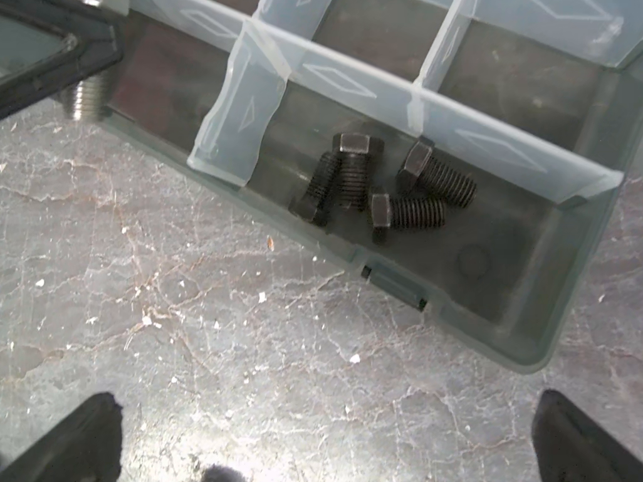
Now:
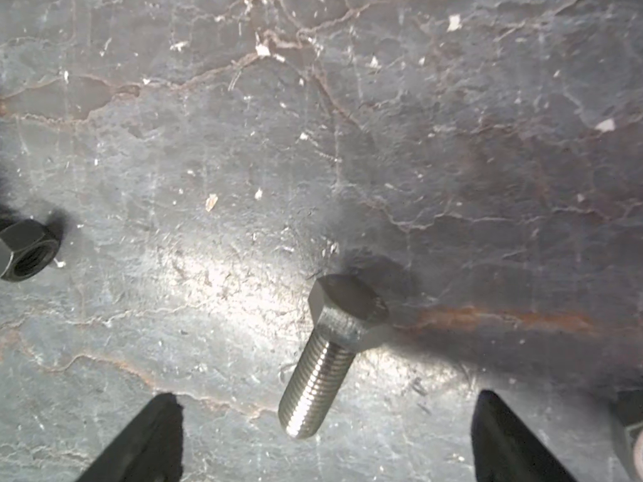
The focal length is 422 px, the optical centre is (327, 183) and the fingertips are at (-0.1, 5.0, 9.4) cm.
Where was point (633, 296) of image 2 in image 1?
[389, 480]
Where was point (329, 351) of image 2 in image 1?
out of view
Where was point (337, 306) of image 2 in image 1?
out of view
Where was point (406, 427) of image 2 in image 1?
out of view
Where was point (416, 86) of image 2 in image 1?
[243, 339]
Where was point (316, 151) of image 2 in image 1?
[182, 390]
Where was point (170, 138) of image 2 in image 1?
[83, 388]
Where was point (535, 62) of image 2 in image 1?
[310, 320]
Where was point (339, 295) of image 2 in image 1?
out of view
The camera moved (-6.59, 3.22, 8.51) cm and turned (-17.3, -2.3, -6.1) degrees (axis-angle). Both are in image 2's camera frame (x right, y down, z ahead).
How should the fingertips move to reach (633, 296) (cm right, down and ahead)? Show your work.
Same point in image 1: (389, 480)
Lens distortion: small
Without the rotation = (389, 480) rotated by (17.3, 2.3, 6.1) degrees = (375, 325)
Shift in x = 375 - 633 = -258 px
Pixels from centre = 375 - 327 = 48 px
Depth = (focal length * move right - pixels from centre * move ahead) / shift = (422 * (-6.59) - 48 * 8.51) / (-258) = (-2780.98 - 408.48) / (-258) = -3189.46 / (-258) = 12.4 cm
Right of the camera: about 9.1 cm
Down from the camera: about 3.1 cm
Offset = (right, down, depth) - fingertips = (9.1, 3.1, 12.4) - (-0.1, 5.0, 9.4) = (9.2, -1.9, 3.0) cm
Is that point where the fingertips would close? no
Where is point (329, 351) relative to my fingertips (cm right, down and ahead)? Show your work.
Same point in image 1: out of view, so can't triangulate
Estimated depth: about 13.0 cm
Right of the camera: about 0.1 cm
Down from the camera: about 4.9 cm
Offset = (right, down, depth) - fingertips = (0.1, 4.9, 13.0) - (-0.1, 5.0, 9.4) = (0.2, -0.1, 3.6) cm
Is that point where the fingertips would close? no
